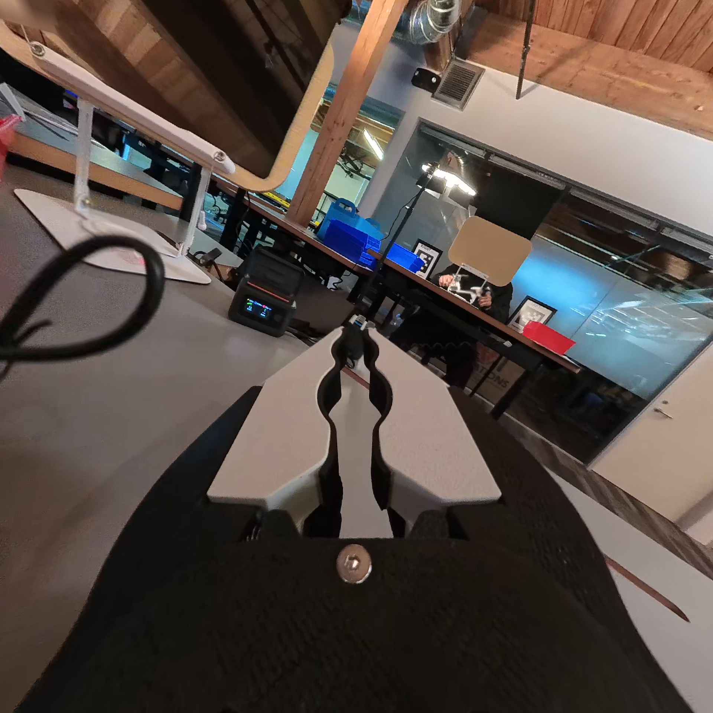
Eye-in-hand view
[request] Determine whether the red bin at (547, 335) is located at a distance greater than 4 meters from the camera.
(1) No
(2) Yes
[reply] 1
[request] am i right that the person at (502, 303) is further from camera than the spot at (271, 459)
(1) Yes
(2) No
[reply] 1
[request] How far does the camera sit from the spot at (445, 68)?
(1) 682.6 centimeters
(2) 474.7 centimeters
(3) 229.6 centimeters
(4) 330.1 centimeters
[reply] 4
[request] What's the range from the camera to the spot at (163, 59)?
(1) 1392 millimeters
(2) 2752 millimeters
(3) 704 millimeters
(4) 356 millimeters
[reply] 4
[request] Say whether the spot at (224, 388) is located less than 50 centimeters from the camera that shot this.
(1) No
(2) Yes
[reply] 2
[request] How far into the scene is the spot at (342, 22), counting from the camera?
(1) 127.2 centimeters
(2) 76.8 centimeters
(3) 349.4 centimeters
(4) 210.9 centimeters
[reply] 3
